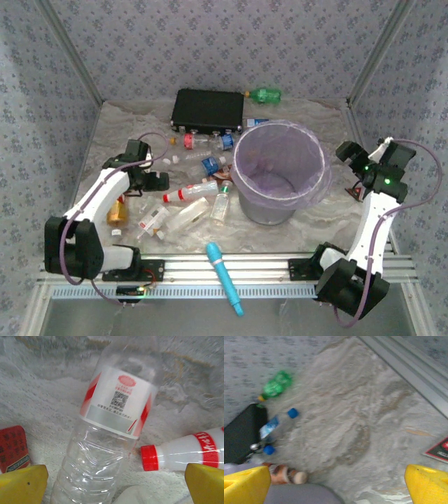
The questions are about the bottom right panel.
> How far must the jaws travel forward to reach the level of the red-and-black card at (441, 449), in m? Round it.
I'd say 0.13 m.
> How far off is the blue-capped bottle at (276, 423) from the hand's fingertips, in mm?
About 390 mm from the blue-capped bottle at (276, 423).
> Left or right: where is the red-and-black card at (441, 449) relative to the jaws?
Should be right.
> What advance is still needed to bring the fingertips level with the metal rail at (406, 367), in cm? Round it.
Approximately 28 cm.
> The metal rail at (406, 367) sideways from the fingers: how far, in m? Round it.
For the metal rail at (406, 367): 0.17 m to the right.
